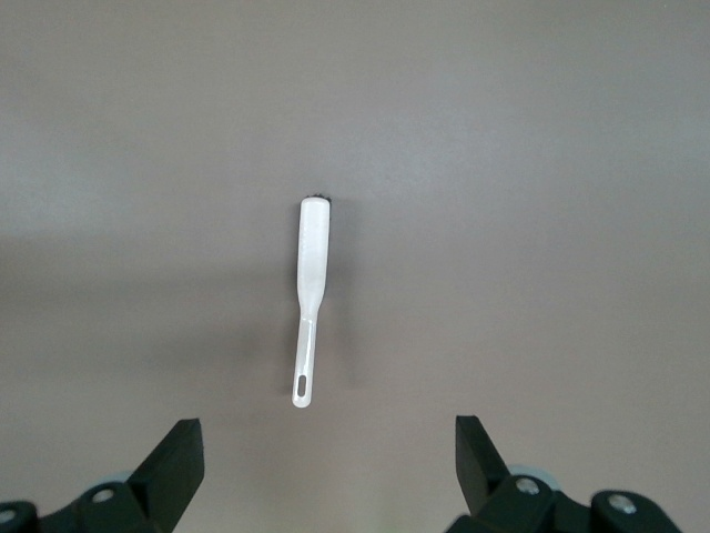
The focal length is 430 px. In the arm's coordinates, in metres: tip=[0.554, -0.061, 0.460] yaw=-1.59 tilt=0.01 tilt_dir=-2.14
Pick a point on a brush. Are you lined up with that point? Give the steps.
Brush: at (311, 278)
Spot straight below the gripper: (345, 271)
Error right in the image ≈ -0.045 m
Error up in the image ≈ -0.003 m
Image right, in the arm's axes = (cos(yaw), sin(yaw)) = (cos(-1.59), sin(-1.59)) = (-0.019, -1.000)
Image up, in the arm's axes = (-sin(yaw), cos(yaw)) = (1.000, -0.019)
Move = error right * image right + error up * image up = -0.045 * (-0.019, -1.000) + (-0.003) * (1.000, -0.019) = (-0.002, 0.045) m
New position = tip + move = (0.554, -0.061) + (-0.002, 0.045) = (0.552, -0.016) m
Distance to move = sqrt((-0.002)^2 + 0.045^2) = 0.045 m
Lined up (within 0.02 m)? 0.045 >= 0.02, so no
